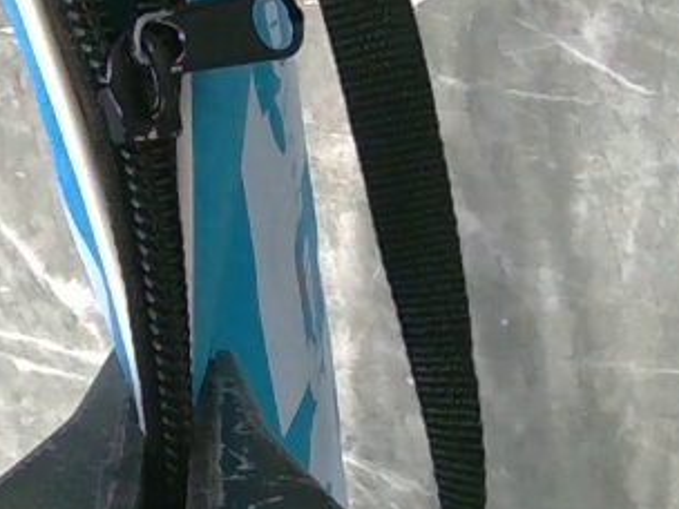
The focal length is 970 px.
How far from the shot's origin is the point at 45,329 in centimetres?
41.5

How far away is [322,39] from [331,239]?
77 millimetres

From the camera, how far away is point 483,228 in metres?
0.370

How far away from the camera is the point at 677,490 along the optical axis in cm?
38.7

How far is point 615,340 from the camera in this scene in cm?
37.4

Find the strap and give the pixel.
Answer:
(378,112)

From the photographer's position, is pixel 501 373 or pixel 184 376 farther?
pixel 501 373

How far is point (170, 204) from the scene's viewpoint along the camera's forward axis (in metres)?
0.105

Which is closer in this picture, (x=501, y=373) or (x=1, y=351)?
(x=501, y=373)

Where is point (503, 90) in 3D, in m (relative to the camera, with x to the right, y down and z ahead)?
(0.057, -0.059, 0.354)

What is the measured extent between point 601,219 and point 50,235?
0.221 meters

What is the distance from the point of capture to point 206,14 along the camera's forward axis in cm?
10.1

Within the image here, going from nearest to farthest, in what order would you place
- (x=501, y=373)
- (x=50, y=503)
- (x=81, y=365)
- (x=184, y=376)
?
(x=50, y=503)
(x=184, y=376)
(x=501, y=373)
(x=81, y=365)

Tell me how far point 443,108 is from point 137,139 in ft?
0.881

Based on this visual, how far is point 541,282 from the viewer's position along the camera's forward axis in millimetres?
372

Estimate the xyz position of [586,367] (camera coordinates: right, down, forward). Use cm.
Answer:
(9.2, 4.3, 37.9)

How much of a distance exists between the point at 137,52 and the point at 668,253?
298 mm

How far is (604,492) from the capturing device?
1.287ft
